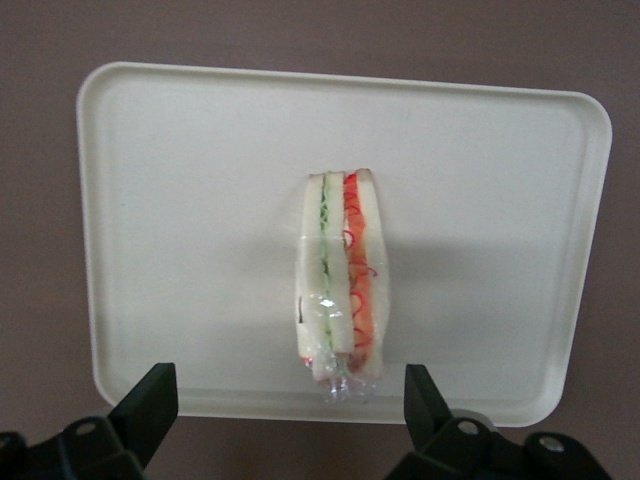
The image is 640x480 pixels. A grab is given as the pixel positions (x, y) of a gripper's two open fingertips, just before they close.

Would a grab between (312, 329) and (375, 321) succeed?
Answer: No

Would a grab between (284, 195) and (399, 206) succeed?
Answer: No

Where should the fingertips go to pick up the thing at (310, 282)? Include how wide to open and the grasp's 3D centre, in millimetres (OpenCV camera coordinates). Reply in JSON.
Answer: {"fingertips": [[279, 284], [404, 283]], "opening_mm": 83, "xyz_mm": [13, 26, 256]}

